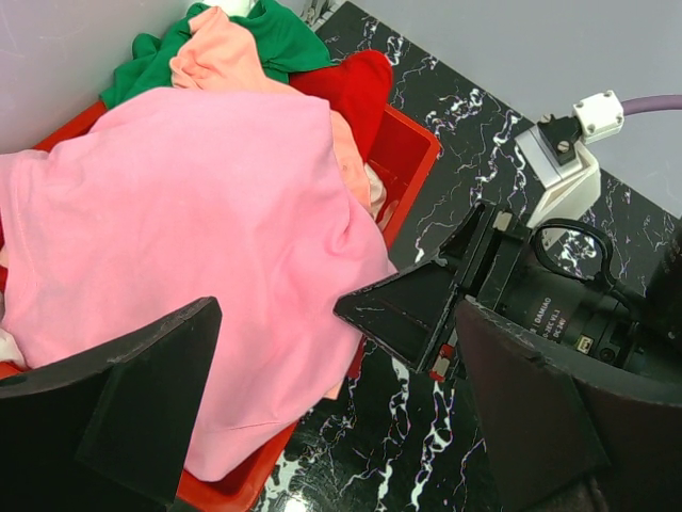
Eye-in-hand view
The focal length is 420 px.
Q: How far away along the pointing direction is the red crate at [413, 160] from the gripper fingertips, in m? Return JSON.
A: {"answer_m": 0.343}
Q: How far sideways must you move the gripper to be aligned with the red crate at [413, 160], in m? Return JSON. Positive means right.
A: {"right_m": 0.087}
